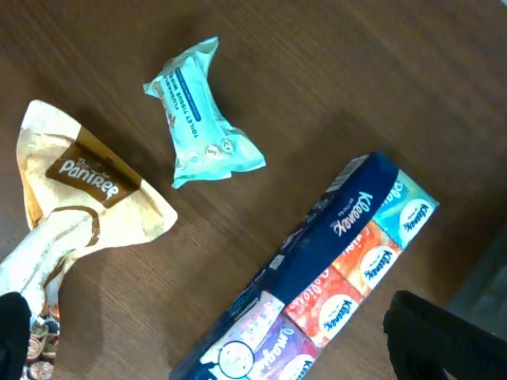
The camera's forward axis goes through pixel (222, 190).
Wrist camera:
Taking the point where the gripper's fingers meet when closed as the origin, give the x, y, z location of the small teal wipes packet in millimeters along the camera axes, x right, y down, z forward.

(-3, -66, 187)

